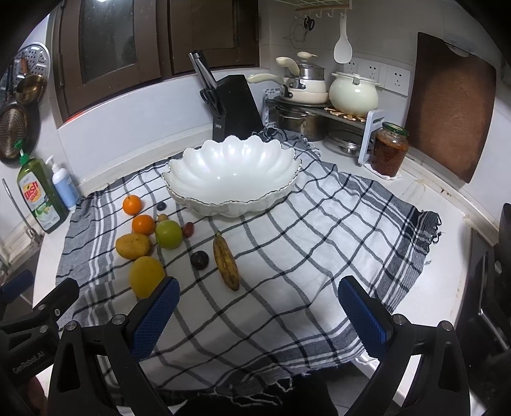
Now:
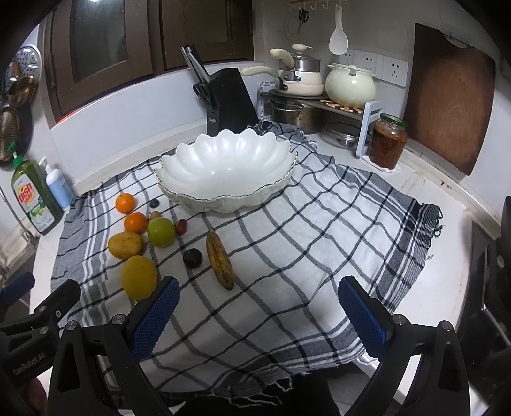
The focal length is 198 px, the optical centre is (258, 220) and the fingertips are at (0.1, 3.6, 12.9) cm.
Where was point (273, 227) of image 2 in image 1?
[277, 231]
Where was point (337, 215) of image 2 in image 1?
[339, 221]
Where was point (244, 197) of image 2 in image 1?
[251, 203]
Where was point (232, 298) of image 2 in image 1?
[238, 298]
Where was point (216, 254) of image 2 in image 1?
[223, 256]
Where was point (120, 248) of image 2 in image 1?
[129, 249]
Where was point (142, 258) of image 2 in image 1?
[150, 258]
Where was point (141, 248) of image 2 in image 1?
[149, 249]
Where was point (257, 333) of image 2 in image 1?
[260, 333]
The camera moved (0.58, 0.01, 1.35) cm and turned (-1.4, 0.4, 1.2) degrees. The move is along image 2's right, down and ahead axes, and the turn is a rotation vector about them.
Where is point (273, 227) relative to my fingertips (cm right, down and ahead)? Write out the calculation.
In image 1: (277, 231)
Lens distortion: small
With the camera's turn undone = (277, 231) rotated by (1.4, -0.4, -1.2) degrees = (276, 226)
Disparity in x = 276 - 273 = 3 px, too small to triangulate
Depth by eye ≈ 32.4 cm
Right of the camera = (x - centre x) * depth / focal length = (273 - 258) * 32.4 / 198 = 2.5 cm
Down from the camera = (y - centre y) * depth / focal length = (227 - 220) * 32.4 / 198 = 1.1 cm
Offset = (right, down, depth) - fingertips = (2.5, 1.1, 32.4) - (0.1, 3.6, 12.9) = (2.4, -2.5, 19.5) cm
Would closing now pinch that exact spot? no
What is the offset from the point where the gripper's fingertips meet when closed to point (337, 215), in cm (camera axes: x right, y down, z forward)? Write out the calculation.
In image 1: (339, 221)
Lens distortion: small
With the camera's turn undone = (339, 221) rotated by (1.4, -0.4, -1.2) degrees = (337, 214)
Disparity in y = 214 - 215 = -1 px, too small to triangulate
Depth by eye ≈ 33.5 cm
Right of the camera ≈ 14.2 cm
Down from the camera ≈ -0.8 cm
Offset = (right, down, depth) - fingertips = (14.2, -0.8, 33.5) - (0.1, 3.6, 12.9) = (14.1, -4.4, 20.6) cm
Would closing now pinch that exact spot? no
